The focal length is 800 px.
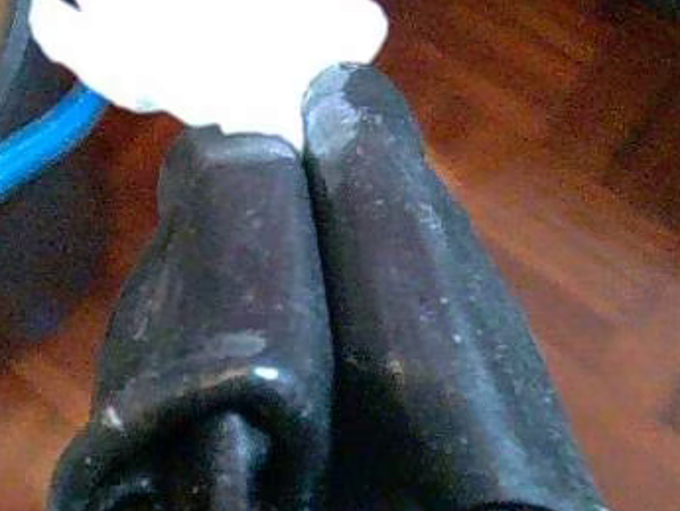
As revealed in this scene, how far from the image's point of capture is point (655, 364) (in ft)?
1.892

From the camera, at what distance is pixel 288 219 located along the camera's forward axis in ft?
0.204

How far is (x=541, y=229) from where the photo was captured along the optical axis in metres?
0.605

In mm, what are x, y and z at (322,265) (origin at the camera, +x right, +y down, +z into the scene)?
(-1, 1, 64)

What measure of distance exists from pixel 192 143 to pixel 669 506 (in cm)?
56.2

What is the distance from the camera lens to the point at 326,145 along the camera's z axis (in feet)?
0.240

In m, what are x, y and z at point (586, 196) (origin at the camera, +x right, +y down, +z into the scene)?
(0.182, -0.045, 0.608)

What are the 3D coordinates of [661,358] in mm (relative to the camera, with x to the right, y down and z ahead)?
(223, 71, 578)

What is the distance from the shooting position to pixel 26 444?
0.566m

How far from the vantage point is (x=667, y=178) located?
607 mm

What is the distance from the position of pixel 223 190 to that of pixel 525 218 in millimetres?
565

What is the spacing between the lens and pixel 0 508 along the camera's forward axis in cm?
55.7

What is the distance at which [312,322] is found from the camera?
0.058m

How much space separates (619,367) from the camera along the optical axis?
57.7cm
